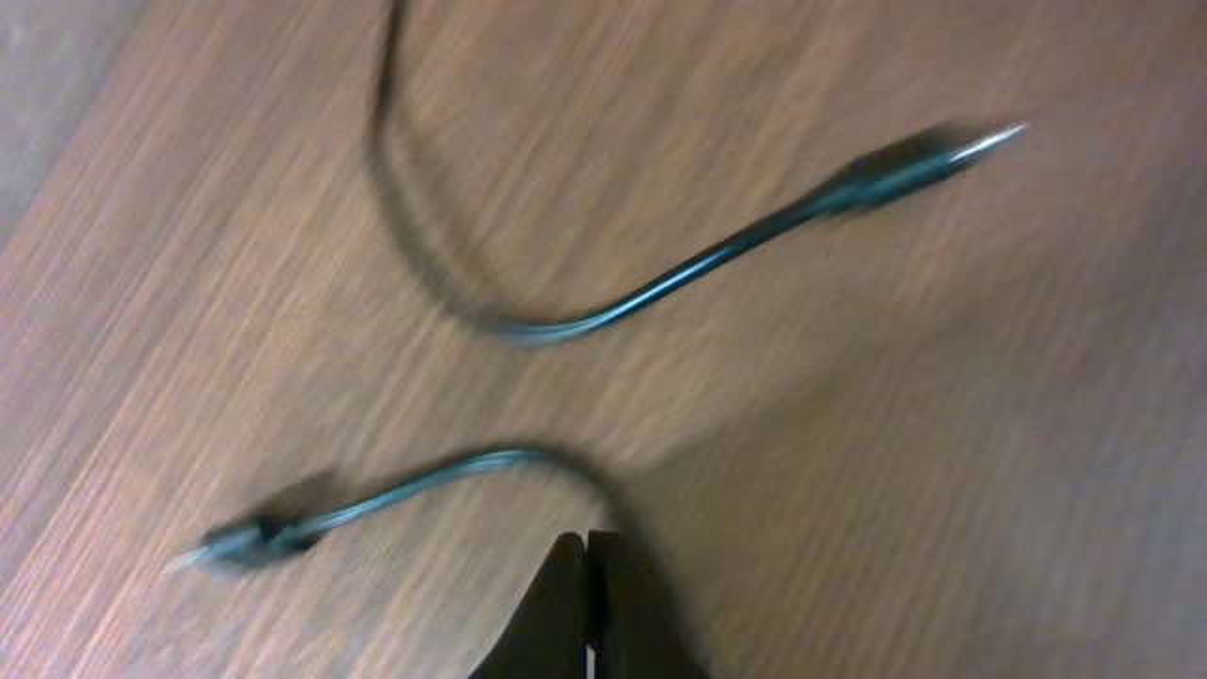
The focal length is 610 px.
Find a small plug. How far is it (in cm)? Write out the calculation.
Position in the image: (240, 547)
Edge pixels: (233, 525), (247, 572)
Apparent span = √((247 − 233)² + (572 − 525)²) = 49 px
Actual span ≈ 1.1 cm
Depth = focal length × actual span / apparent span = 610 × 1.1 / 49 = 13.7 cm
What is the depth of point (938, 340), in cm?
8.5
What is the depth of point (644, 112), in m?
0.12
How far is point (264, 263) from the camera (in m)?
0.15
